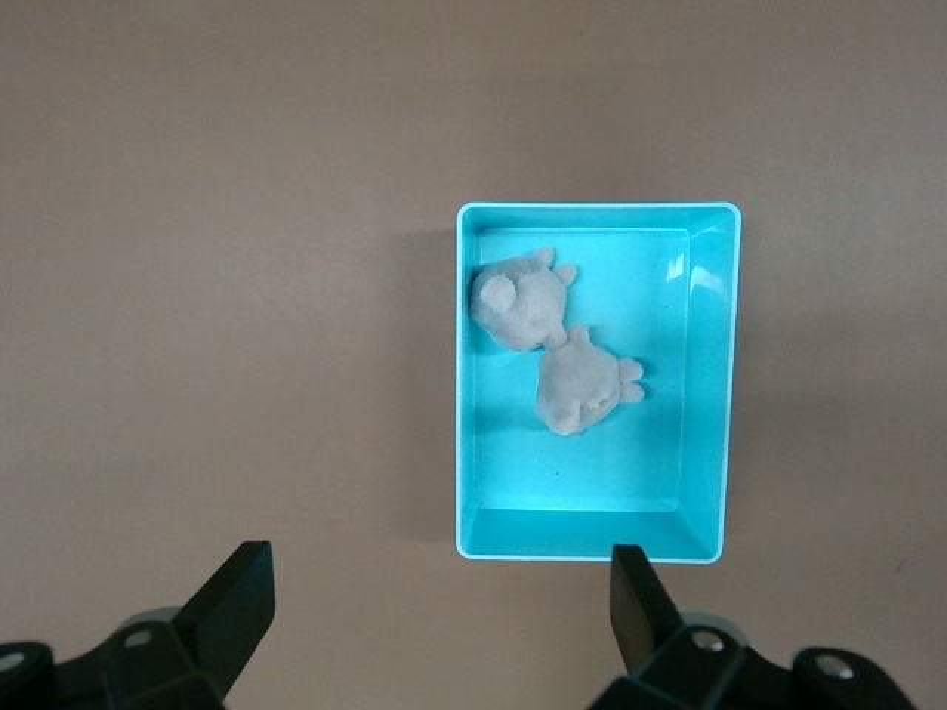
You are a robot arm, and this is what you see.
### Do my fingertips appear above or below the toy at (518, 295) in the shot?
In the shot, the fingertips are below the toy at (518, 295).

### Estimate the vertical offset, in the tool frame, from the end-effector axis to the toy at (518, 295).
It's 9.1 centimeters up.

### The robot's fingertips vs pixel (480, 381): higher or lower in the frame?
The robot's fingertips are lower in the frame.

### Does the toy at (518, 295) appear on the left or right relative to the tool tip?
I'm going with right.

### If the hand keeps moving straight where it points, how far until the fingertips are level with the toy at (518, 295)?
Estimated 37.0 centimeters.

